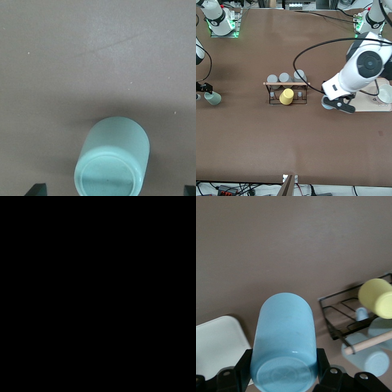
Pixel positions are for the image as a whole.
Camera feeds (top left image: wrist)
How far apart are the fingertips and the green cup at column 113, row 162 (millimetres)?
25 mm
